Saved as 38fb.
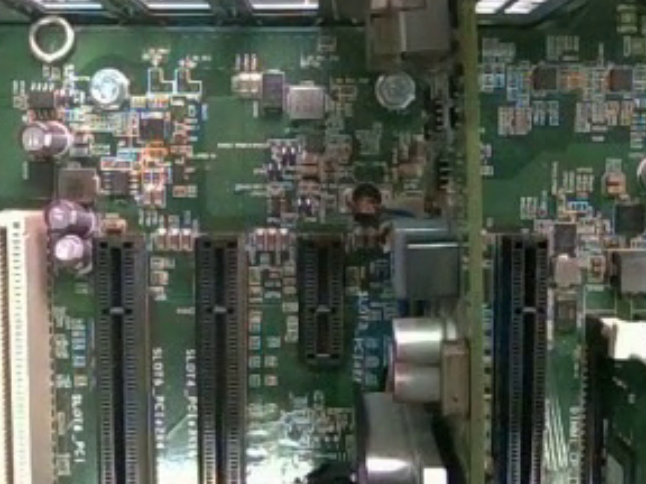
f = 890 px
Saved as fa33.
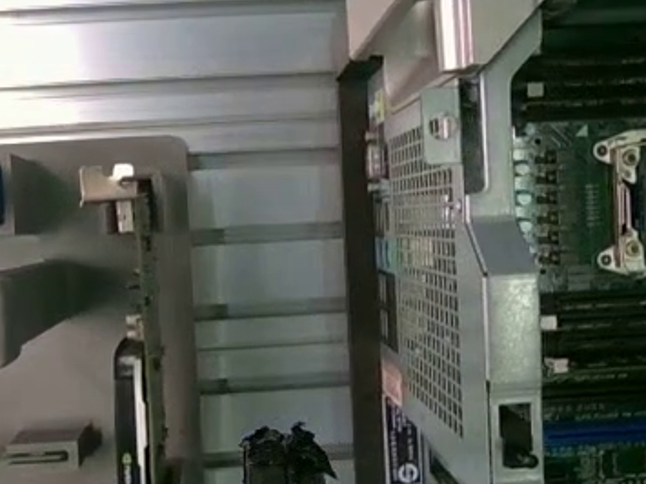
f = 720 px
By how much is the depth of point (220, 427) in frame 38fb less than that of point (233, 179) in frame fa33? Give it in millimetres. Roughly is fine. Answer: 190mm
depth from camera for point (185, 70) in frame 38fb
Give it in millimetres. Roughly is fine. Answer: About 180mm
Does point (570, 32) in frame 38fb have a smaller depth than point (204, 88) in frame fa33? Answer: Yes
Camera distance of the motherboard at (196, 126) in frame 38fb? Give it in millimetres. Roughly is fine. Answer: About 181mm
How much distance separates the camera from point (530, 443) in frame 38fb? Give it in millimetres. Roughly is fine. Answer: About 182mm
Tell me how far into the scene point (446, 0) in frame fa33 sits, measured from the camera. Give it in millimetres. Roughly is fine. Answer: About 223mm
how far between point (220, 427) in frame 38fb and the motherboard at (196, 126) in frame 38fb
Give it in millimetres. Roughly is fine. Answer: About 63mm
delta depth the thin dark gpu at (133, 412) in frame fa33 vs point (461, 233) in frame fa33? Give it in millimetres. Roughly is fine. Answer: About 55mm
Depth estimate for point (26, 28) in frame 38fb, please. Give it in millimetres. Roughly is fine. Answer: About 180mm
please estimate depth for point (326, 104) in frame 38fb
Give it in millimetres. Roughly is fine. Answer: About 181mm
